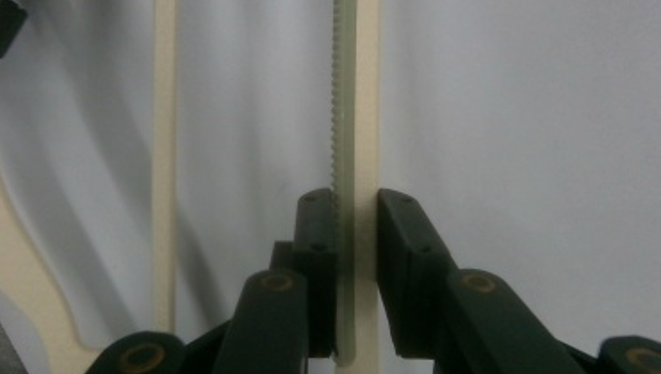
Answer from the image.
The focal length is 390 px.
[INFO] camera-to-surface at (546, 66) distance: 13.8 centimetres
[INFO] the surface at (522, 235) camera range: 14.4 centimetres
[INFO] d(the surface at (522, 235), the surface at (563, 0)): 8.3 centimetres
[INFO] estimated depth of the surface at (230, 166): 14.3 centimetres
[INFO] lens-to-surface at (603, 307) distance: 14.6 centimetres
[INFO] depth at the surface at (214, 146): 14.2 centimetres
